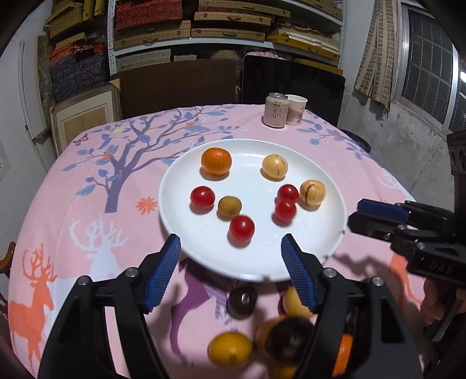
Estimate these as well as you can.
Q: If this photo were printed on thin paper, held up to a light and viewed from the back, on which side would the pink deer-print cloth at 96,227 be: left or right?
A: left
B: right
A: B
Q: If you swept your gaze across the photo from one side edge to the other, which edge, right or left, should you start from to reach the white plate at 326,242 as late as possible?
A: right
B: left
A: B
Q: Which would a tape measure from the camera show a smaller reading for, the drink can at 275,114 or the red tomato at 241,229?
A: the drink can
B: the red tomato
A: B
